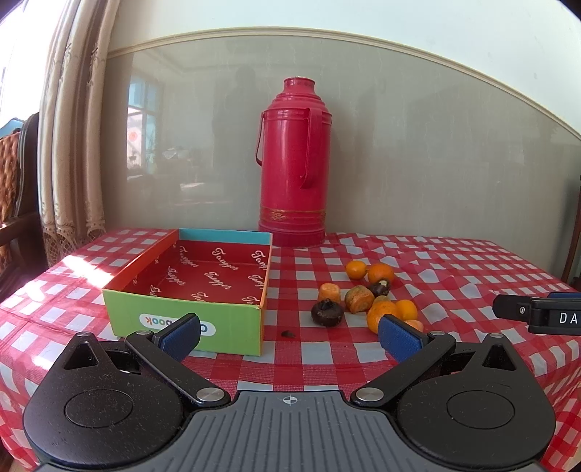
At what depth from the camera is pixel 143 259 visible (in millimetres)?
320

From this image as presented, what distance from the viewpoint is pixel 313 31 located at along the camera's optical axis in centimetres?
54.4

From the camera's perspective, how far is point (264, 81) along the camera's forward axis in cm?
59.3

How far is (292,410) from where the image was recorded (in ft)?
0.182

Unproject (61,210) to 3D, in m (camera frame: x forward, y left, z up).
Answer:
(0.511, 0.590, 0.103)

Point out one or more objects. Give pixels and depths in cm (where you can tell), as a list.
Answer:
- tall red thermos flask (294, 163): 51.2 cm
- curtain (69, 120)
- empty shallow cardboard box (203, 275): 40.5 cm

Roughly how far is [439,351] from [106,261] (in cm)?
53.0

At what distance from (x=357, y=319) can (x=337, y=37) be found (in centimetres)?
69.2

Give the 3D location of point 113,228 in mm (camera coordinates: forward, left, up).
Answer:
(690, 530, 67)

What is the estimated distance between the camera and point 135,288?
296 mm

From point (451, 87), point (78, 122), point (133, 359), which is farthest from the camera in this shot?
point (451, 87)

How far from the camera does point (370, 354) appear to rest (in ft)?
0.842

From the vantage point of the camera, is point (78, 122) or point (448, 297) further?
point (78, 122)

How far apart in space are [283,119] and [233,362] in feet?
1.448

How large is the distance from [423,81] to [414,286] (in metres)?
0.597

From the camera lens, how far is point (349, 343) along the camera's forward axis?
275mm

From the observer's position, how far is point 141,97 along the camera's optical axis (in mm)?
583

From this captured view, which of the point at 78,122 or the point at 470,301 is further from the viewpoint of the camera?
the point at 78,122
